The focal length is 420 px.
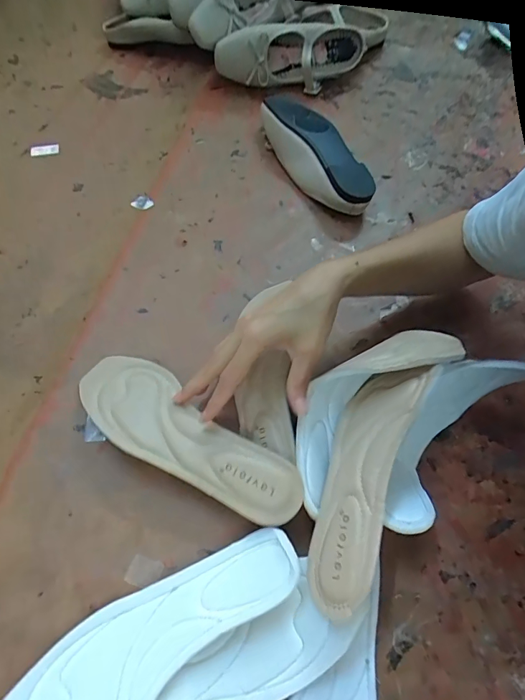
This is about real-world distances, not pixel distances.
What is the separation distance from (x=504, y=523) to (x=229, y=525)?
244 mm

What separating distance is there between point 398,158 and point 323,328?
0.433 m

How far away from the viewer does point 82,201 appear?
585 millimetres

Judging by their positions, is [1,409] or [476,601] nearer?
[476,601]

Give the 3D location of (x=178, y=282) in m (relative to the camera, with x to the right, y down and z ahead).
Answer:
(-0.099, -0.080, 0.494)

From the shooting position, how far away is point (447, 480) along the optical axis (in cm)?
38.9

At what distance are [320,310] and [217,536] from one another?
20.8 centimetres

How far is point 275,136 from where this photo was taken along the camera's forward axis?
0.608 metres

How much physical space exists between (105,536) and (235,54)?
0.669m

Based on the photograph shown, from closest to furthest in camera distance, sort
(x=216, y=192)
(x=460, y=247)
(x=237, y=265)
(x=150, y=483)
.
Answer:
1. (x=150, y=483)
2. (x=460, y=247)
3. (x=237, y=265)
4. (x=216, y=192)

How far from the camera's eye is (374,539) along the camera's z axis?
30.4 centimetres

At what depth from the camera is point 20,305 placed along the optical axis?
48.1 centimetres

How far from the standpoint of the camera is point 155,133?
2.104 feet

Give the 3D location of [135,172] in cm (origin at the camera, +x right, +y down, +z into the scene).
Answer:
(-19.1, -26.6, 62.7)

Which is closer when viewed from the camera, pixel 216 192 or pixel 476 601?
pixel 476 601

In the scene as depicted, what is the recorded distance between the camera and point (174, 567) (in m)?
0.342

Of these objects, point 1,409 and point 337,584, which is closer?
point 337,584

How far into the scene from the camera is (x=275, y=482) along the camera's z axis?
337mm

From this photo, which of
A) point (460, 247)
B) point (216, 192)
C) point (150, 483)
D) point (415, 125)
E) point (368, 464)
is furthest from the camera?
point (415, 125)

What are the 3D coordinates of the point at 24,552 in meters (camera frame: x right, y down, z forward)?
(-0.195, 0.166, 0.343)

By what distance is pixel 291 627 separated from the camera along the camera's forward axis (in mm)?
315

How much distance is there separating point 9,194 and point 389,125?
1.928 ft

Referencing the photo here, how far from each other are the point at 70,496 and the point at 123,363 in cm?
12.9
